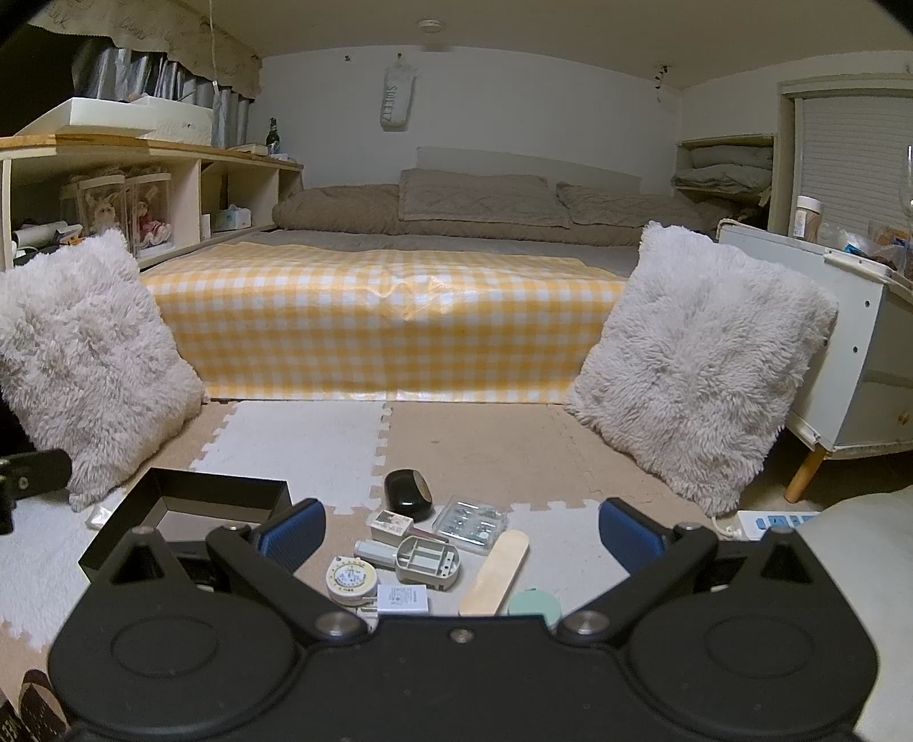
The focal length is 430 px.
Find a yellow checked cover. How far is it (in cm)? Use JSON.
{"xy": [388, 331], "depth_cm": 67.8}
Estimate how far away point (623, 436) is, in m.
0.611
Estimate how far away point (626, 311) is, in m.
0.640
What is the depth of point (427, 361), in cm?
72.3
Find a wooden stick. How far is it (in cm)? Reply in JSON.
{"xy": [495, 572], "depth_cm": 40.9}
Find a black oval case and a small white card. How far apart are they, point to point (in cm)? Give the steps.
Black oval case: pixel (407, 494), depth ≈ 48.7 cm
Small white card: pixel (403, 600), depth ≈ 35.3 cm
Offset in the image plane ≈ 7.1 cm
Depth offset = 48.7 − 35.3 = 13.4 cm
Straight-line distance = √(offset in the image plane² + depth offset²) = √(7.1² + 13.4²) = 15.2 cm
